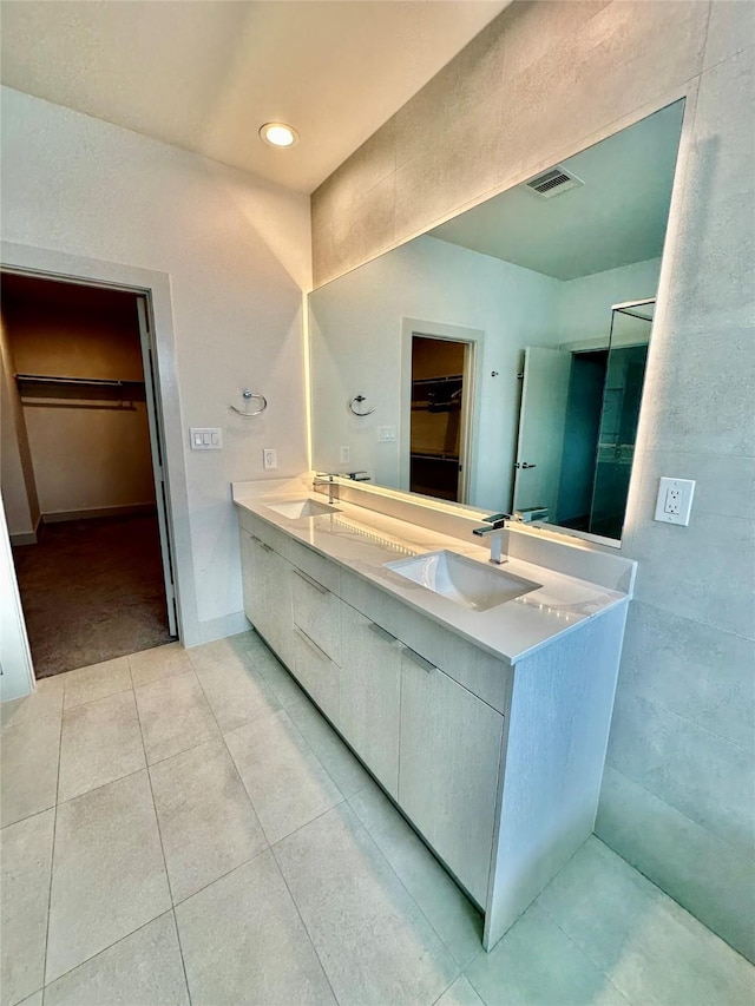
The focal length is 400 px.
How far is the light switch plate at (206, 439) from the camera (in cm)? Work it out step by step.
Endpoints: (189, 438), (222, 438)
Real size ≈ 17.9 cm
Apparent size = 222 - 189 = 33 px
Depth = focal length * real size / apparent size = 400 * 17.9 / 33 = 217.0 cm
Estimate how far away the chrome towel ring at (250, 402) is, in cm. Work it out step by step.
Endpoints: (260, 393), (240, 416)
Real size ≈ 17.2 cm
Apparent size = sqrt((260 - 240)^2 + (416 - 393)^2) = 30 px
Depth = focal length * real size / apparent size = 400 * 17.2 / 30 = 229.3 cm
